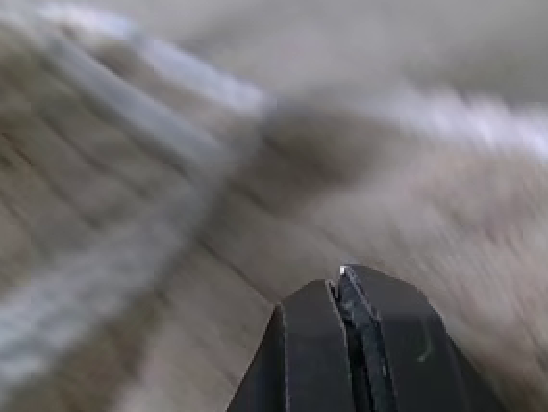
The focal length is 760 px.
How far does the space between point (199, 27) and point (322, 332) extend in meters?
0.170

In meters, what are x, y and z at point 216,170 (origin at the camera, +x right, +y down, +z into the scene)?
(-0.011, -0.007, 0.147)

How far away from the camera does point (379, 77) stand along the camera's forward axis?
17.9 cm

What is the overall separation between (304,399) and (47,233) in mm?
89

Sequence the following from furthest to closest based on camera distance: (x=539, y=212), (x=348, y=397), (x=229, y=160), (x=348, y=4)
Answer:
1. (x=348, y=4)
2. (x=229, y=160)
3. (x=539, y=212)
4. (x=348, y=397)

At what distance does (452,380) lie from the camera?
6.8cm

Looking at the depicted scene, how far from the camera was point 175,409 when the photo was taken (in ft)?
0.356

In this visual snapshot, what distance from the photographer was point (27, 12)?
8.09 inches

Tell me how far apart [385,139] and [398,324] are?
74 millimetres

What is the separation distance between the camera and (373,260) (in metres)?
0.115

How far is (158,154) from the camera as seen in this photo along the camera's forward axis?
15.5 centimetres

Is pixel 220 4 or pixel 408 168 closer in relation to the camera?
pixel 408 168

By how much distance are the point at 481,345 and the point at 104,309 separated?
0.062m

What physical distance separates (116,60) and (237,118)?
0.044 metres

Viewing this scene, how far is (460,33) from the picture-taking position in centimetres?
18.4

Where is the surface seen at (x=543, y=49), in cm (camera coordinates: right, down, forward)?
(5.9, -3.4, 16.8)

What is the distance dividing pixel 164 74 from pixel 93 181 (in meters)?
0.041

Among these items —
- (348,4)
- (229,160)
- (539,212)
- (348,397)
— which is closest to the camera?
(348,397)

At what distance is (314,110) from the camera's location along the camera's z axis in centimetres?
16.8

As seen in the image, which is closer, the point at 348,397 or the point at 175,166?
the point at 348,397

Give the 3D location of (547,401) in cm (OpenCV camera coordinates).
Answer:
(3.1, 2.2, 8.4)

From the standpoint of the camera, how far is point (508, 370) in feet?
0.291

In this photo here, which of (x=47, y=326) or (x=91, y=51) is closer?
(x=47, y=326)
